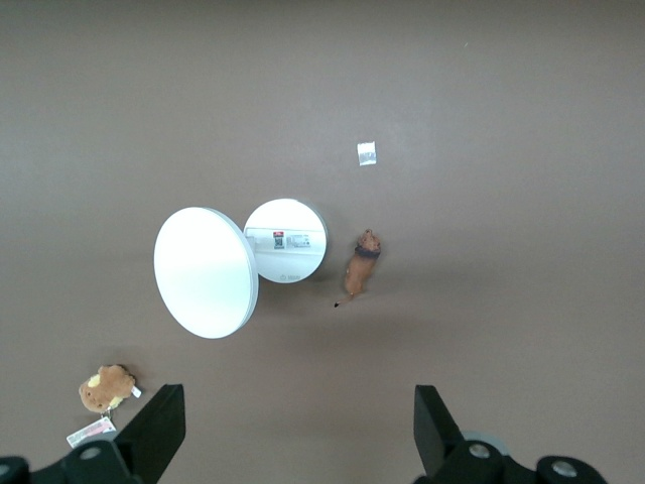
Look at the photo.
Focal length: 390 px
1. Identify whether the lion located at (360, 268) is left or right of the gripper in the image.
Right.
2. Tell me whether the jaws would still fall short of the lion located at (360, 268) once pushed 630 mm along their axis. Answer yes or no.
No.
